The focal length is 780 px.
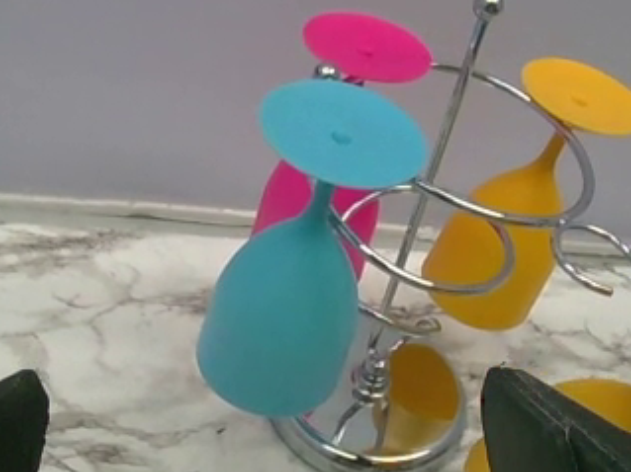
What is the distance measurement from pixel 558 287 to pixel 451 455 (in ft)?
0.770

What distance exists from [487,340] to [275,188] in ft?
0.795

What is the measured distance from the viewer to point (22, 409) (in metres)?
0.130

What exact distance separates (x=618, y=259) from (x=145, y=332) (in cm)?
46.1

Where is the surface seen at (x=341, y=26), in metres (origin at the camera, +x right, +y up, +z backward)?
(0.015, 0.121, -0.461)

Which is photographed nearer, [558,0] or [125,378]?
[125,378]

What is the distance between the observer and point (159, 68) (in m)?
0.600

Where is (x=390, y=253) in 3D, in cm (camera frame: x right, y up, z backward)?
(6.7, -1.7, -69.6)

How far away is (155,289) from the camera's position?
23.77 inches

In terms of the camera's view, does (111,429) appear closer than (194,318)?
Yes

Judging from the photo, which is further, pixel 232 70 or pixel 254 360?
pixel 232 70

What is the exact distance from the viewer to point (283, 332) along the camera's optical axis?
38.3cm

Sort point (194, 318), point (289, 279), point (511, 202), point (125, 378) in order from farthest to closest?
point (194, 318), point (125, 378), point (511, 202), point (289, 279)

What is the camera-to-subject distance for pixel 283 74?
24.33 inches

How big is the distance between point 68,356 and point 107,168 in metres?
0.184

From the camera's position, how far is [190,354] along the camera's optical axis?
1.845 ft

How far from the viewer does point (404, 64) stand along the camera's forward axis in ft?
1.456

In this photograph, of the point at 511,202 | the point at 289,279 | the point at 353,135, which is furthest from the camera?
the point at 511,202

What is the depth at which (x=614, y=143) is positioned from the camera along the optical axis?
2.295ft

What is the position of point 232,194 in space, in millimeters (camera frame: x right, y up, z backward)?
(-74, 36, -690)

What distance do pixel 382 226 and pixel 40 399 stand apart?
589 millimetres

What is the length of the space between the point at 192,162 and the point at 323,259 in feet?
1.034

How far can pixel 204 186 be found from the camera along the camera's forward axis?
2.229 ft
